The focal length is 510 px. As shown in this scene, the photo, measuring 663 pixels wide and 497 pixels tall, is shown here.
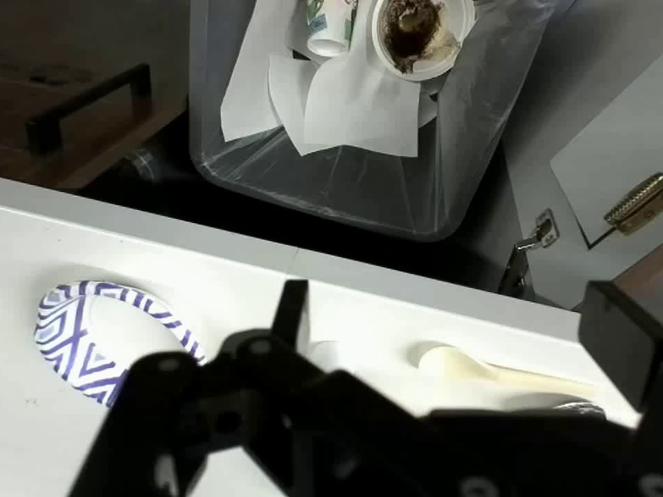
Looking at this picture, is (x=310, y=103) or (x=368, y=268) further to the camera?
(x=310, y=103)

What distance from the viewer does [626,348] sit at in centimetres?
13.3

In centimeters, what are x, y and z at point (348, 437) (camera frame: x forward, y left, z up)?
(8.2, -0.3, -3.1)

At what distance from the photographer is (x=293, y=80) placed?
2.465 feet

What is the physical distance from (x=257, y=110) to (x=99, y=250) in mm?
390

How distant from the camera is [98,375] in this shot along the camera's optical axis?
459mm

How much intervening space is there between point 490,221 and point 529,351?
0.926 feet

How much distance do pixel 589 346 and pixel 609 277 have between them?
27.5 cm

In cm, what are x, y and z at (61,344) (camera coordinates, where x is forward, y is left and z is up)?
(44.2, 23.0, -8.2)

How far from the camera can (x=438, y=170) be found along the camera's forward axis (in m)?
0.708

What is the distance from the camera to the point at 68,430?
22.89 inches

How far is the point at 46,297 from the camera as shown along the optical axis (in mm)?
428

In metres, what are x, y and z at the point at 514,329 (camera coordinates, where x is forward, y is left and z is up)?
(0.377, -0.138, -0.061)

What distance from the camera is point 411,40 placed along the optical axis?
77.5cm

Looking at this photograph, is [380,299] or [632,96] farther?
[632,96]

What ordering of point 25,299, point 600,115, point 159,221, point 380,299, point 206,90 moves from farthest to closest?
1. point 206,90
2. point 600,115
3. point 25,299
4. point 159,221
5. point 380,299

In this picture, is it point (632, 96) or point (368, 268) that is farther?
point (632, 96)

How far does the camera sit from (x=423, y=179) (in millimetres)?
747

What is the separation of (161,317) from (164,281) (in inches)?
1.51

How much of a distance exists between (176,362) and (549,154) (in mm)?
588

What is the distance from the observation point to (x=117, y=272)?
0.423 metres

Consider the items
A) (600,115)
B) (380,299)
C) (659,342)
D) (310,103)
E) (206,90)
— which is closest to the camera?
(659,342)

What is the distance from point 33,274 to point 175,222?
0.457 feet
